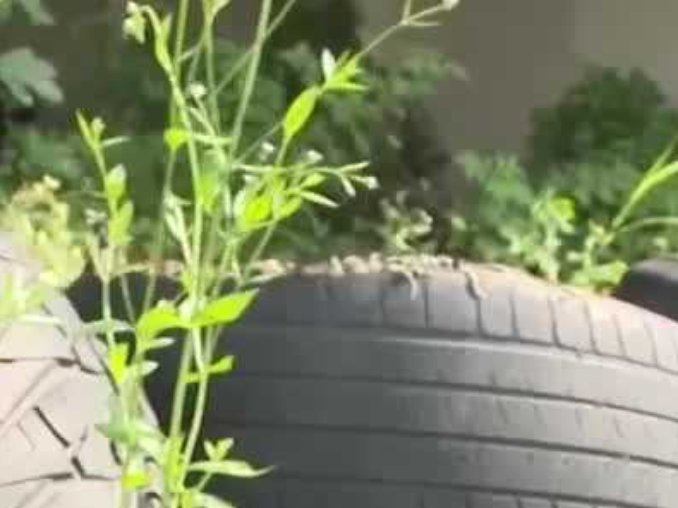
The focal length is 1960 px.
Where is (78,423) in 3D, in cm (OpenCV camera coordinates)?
(-22, 14, 166)

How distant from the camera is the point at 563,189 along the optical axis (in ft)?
18.0

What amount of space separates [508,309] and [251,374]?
0.90ft

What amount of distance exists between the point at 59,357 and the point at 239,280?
0.34 m

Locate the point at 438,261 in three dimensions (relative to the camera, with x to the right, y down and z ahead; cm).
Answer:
(11, 1, 212)

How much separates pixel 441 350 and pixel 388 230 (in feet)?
8.69

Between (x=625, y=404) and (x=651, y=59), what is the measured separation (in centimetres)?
485

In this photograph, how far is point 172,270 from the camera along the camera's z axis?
2.06 metres

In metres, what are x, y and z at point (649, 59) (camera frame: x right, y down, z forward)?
(1.05, -0.66, 6.75)

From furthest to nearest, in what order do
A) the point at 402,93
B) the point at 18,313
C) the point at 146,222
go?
1. the point at 402,93
2. the point at 146,222
3. the point at 18,313

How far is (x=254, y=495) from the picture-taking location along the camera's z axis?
6.39ft

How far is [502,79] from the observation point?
23.6ft

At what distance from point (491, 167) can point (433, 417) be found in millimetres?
3627

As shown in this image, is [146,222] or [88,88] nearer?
[146,222]

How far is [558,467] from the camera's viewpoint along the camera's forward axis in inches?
76.7

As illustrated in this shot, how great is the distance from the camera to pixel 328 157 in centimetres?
564

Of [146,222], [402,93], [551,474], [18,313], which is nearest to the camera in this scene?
[18,313]

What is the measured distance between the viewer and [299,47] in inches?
233

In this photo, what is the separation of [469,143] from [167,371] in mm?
5250

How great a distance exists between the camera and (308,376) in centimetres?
199

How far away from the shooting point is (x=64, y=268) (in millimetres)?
2788

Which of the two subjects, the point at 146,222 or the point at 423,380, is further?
the point at 146,222

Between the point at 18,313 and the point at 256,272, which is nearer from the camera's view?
the point at 18,313
